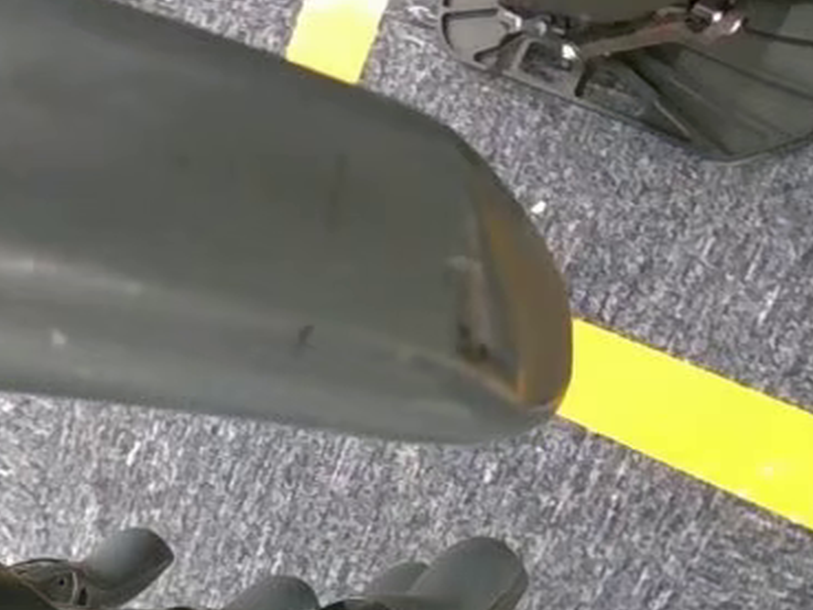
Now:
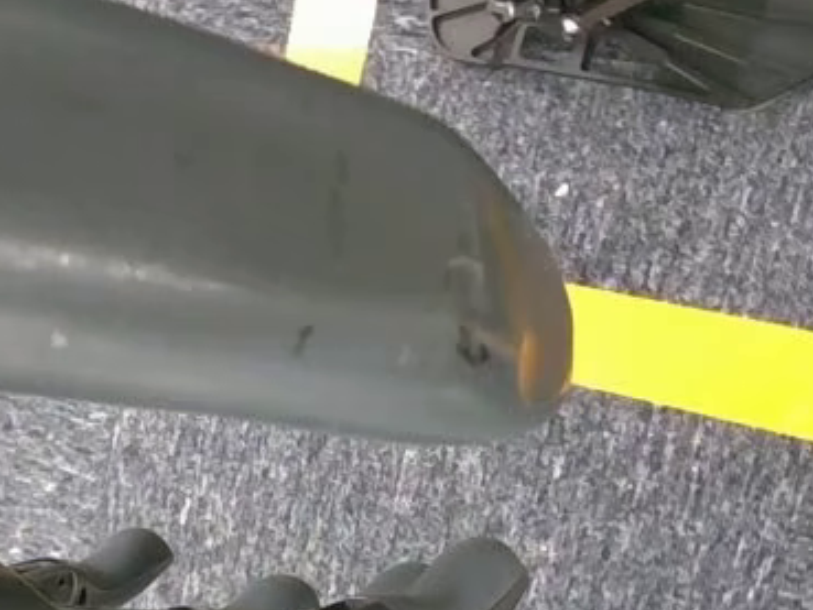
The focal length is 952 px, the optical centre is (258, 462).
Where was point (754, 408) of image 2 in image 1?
[678, 450]
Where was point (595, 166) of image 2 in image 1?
[574, 190]
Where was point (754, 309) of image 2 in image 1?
[696, 356]
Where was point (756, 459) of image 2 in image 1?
[672, 498]
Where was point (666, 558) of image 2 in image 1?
[573, 575]
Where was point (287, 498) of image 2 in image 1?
[231, 458]
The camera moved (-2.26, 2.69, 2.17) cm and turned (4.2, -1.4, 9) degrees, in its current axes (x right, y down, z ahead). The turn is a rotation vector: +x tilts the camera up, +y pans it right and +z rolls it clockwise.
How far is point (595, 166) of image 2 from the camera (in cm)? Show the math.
Same point in image 1: (574, 190)
Lens distortion: small
With the camera's turn undone = (574, 190) rotated by (-4.2, 1.4, -9) degrees = (553, 215)
Disparity in y = 215 - 166 = 49 px
Pixels from centre = 215 - 462 = -247 px
Depth = (focal length * move down - pixels from centre * move ahead) / disparity = (952 * 2.69 - (-247) * 2.17) / 49 = (2560.88 - (-535.99)) / 49 = 3096.87 / 49 = 63.2 cm
